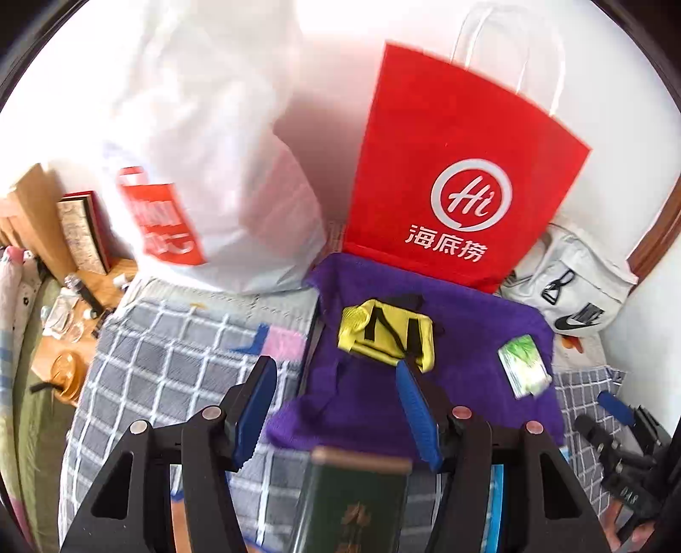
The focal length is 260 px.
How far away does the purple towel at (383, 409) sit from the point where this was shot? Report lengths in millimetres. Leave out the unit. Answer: 237
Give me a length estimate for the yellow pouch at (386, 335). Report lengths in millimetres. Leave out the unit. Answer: 101
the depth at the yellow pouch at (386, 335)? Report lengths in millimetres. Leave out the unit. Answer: 264
